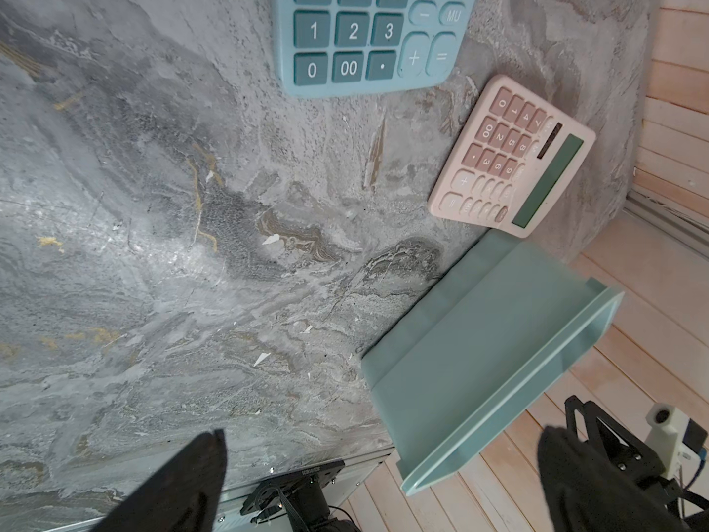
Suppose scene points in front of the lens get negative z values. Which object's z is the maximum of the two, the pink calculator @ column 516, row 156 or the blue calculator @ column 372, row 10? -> The blue calculator
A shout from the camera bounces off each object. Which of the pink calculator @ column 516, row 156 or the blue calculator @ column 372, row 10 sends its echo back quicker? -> The blue calculator
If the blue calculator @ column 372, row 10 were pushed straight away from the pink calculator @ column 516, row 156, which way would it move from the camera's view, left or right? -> Left
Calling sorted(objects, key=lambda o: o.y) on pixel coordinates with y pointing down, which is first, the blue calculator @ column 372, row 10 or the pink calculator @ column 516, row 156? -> The blue calculator
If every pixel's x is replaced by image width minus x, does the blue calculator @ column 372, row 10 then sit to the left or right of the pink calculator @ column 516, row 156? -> Right
